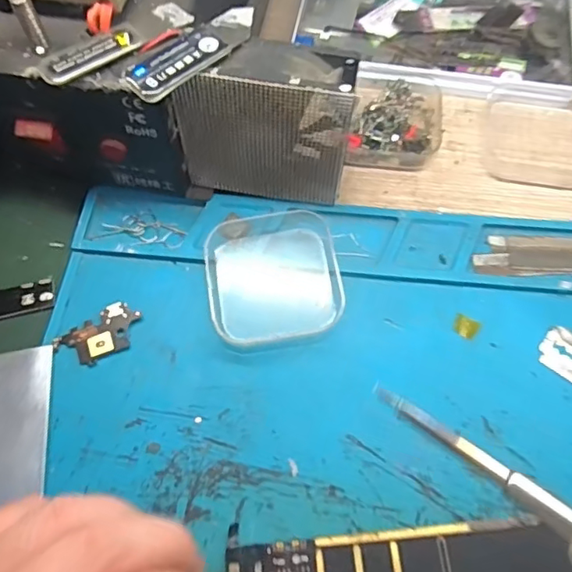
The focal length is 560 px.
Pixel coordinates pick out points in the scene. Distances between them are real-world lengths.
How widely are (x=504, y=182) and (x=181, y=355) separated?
201 mm

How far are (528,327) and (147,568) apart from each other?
0.198 meters

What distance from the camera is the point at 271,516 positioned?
24.1 cm

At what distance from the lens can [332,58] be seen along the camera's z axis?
24.2 cm

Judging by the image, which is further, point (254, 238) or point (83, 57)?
point (254, 238)

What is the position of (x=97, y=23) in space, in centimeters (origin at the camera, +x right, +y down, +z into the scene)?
(-8.3, -11.5, 24.1)

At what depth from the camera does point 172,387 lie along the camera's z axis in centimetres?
26.4

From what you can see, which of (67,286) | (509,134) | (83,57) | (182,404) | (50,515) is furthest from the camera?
(509,134)

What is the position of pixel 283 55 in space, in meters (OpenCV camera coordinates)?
(-0.001, -0.099, 0.237)

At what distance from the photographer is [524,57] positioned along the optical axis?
0.352 metres

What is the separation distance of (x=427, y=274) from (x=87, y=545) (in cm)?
19.4

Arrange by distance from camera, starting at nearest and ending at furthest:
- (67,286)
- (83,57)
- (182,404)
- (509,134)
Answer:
(83,57) → (182,404) → (67,286) → (509,134)

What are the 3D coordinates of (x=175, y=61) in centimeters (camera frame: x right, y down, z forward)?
(-4.5, -9.3, 22.8)

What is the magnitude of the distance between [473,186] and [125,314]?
20.1 cm

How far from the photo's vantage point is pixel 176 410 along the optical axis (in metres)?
0.260

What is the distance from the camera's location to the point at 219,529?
0.239 metres

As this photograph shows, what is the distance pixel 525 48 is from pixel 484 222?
0.143 m

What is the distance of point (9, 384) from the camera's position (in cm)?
26.5

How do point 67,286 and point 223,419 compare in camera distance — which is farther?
point 67,286

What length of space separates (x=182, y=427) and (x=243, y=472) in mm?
34

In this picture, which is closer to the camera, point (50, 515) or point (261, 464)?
point (50, 515)

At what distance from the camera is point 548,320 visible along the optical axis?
0.275 meters

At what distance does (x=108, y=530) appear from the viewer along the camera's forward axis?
0.179 m
